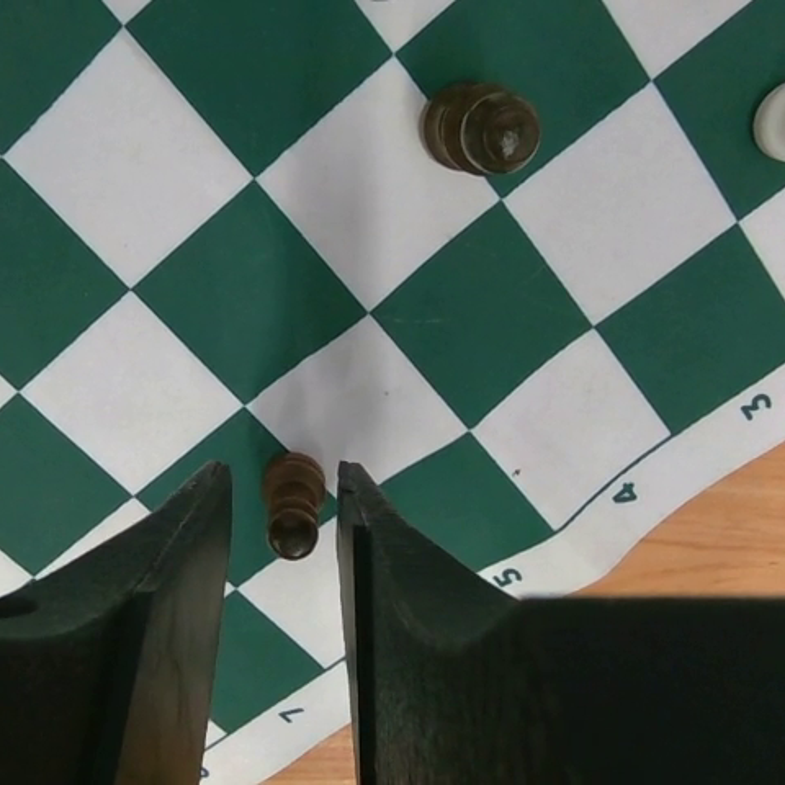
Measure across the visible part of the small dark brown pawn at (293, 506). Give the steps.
Actual span: about 1.3 cm
Edges: (265, 506), (321, 506)
Apparent span = 321 - 265 = 56 px
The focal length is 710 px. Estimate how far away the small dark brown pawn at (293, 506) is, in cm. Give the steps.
Distance from the camera = focal length * actual span / apparent span = 710 * 1.3 / 56 = 16.5 cm
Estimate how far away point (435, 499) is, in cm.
17.7
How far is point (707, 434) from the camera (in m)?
0.172
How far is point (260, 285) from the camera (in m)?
0.155
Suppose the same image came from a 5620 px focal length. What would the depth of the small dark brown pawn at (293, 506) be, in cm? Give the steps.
Distance from the camera = focal length * actual span / apparent span = 5620 * 1.3 / 56 = 130.5 cm
